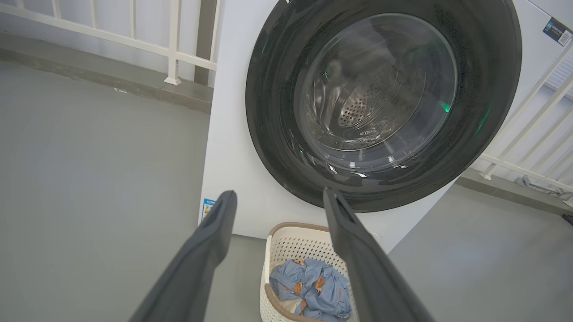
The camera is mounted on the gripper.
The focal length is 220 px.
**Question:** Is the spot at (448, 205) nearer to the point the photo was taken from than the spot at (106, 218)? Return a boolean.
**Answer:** false

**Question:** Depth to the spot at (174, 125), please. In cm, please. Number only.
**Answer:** 93.1

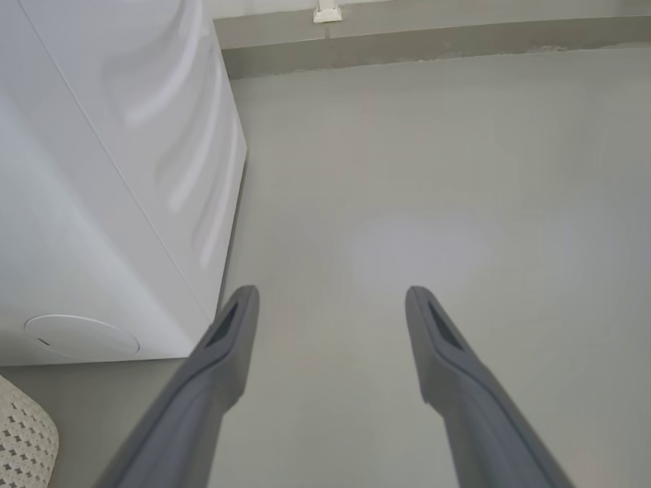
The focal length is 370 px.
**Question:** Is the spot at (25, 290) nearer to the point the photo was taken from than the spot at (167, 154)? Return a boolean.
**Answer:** true

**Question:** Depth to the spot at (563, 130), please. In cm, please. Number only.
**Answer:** 62.9

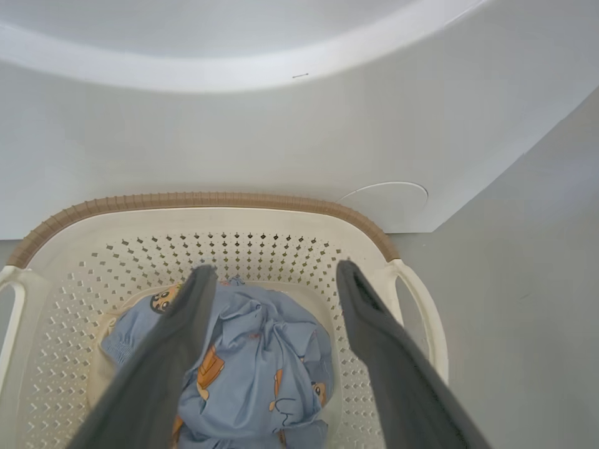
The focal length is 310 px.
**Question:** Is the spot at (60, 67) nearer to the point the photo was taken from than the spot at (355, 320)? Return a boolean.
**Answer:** false

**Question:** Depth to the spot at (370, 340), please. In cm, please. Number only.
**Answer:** 7.8

